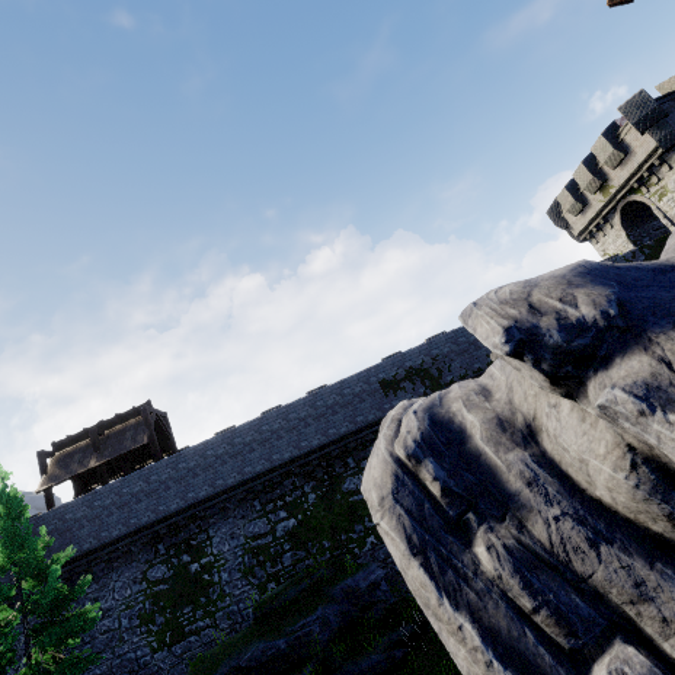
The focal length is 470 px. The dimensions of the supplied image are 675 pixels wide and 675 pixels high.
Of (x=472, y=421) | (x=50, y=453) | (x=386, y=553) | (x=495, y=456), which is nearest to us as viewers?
(x=495, y=456)

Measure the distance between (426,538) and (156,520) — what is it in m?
21.7

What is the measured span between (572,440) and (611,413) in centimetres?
88

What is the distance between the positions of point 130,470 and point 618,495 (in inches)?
1114

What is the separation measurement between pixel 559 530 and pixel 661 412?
1.42 m

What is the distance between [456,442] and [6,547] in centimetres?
1707

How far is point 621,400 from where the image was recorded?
113 inches

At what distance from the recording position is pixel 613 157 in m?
27.0

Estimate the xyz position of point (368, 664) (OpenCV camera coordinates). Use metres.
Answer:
(0.87, 10.13, 15.47)

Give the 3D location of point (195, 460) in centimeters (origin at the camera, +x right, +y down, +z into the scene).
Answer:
(-718, 606, 2324)

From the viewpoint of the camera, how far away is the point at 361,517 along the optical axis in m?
22.7

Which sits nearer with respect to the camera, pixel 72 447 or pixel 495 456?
pixel 495 456

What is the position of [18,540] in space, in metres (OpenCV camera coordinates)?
(-10.62, 6.68, 15.14)

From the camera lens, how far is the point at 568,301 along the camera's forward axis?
3541 millimetres

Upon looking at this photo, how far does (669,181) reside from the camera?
1004 inches

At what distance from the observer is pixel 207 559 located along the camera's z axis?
22.4 m

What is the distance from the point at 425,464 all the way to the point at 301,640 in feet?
49.0

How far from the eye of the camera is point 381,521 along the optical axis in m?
4.53

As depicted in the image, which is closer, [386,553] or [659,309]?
[659,309]

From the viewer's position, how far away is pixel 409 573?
4.24 meters

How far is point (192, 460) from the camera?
2324 cm

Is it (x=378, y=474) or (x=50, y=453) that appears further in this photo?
(x=50, y=453)

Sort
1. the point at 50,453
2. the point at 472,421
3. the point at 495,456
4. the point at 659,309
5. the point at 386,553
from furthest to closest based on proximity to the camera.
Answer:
the point at 50,453 > the point at 386,553 > the point at 472,421 > the point at 495,456 > the point at 659,309
